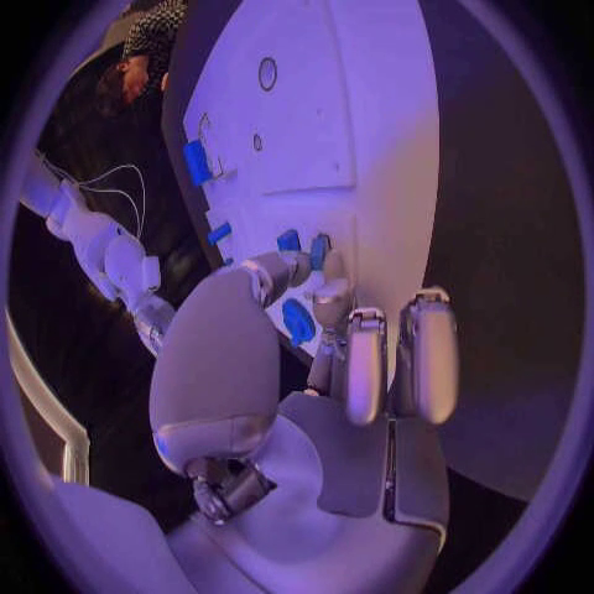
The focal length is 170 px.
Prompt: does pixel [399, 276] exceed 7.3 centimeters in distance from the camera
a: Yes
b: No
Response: a: Yes

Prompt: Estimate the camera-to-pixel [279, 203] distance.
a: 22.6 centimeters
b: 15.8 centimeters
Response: b: 15.8 centimeters

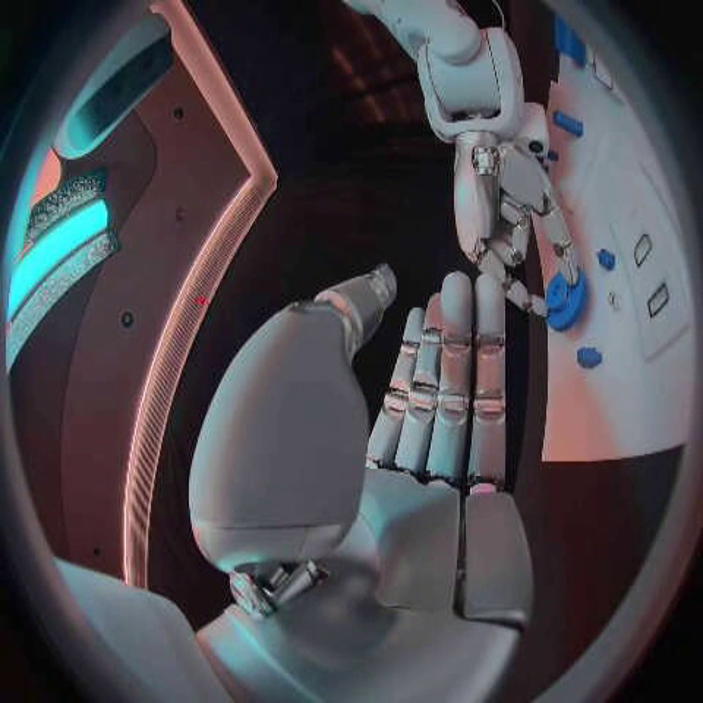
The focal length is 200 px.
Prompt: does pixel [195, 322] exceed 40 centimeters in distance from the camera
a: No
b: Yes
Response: b: Yes

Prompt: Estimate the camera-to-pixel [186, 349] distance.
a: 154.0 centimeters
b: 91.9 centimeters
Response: b: 91.9 centimeters

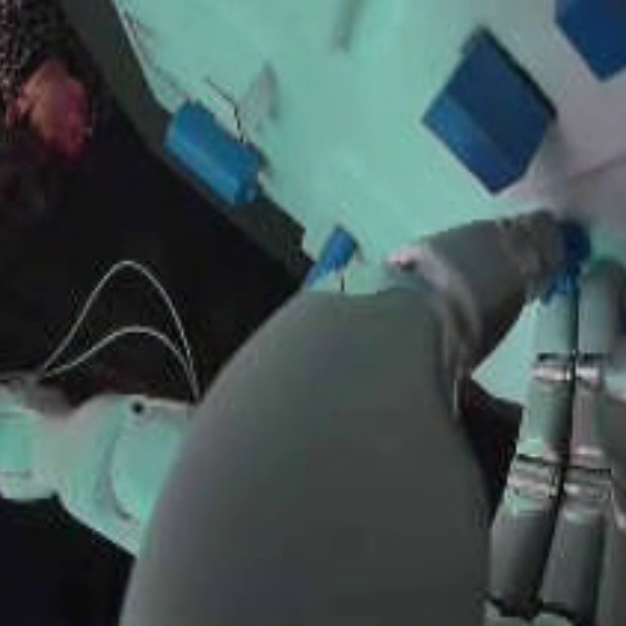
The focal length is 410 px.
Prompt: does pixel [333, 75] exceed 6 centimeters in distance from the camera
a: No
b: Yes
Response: b: Yes

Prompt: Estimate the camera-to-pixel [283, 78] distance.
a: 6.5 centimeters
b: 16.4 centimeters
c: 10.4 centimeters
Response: b: 16.4 centimeters

